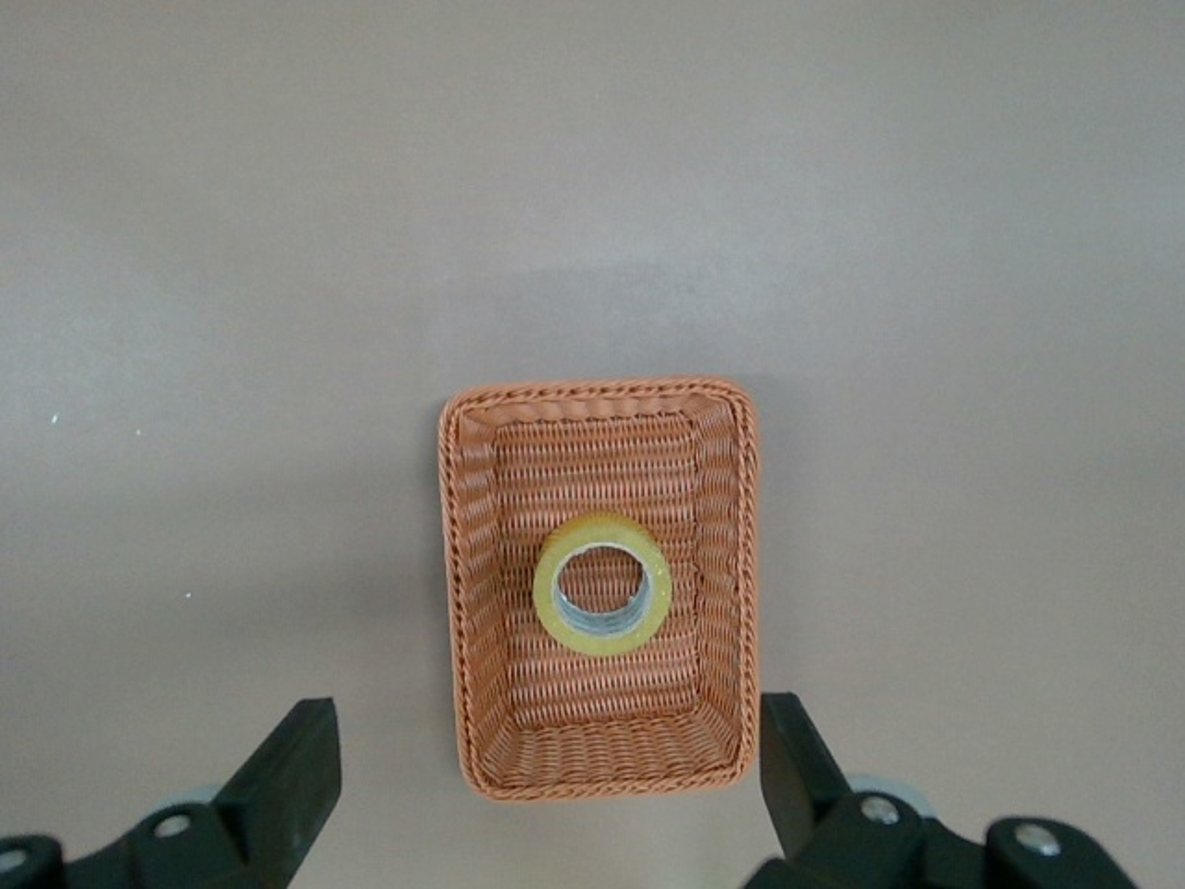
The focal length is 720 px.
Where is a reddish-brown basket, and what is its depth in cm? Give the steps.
Pixel: (558, 723)
Endpoints: (594, 382), (616, 793)
Span in pixels = √((616 - 594)² + (793 - 382)²) = 412 px
Actual span ≈ 33.5 cm
Distance = focal length × actual span / span in pixels = 720 × 33.5 / 412 = 58.5 cm
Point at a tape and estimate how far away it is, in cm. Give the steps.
Pixel: (619, 630)
Endpoints: (602, 513), (602, 654)
Span in pixels = 654 - 513 = 141 px
Actual span ≈ 11.7 cm
Distance = focal length × actual span / span in pixels = 720 × 11.7 / 141 = 59.7 cm
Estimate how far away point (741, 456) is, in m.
0.554
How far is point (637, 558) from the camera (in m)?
0.571
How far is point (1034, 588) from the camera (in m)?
0.643
